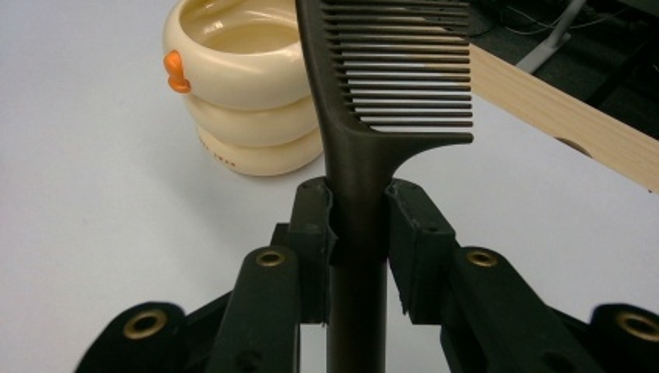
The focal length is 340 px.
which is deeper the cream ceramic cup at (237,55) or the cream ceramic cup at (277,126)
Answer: cream ceramic cup at (277,126)
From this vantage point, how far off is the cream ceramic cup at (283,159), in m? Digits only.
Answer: 0.22
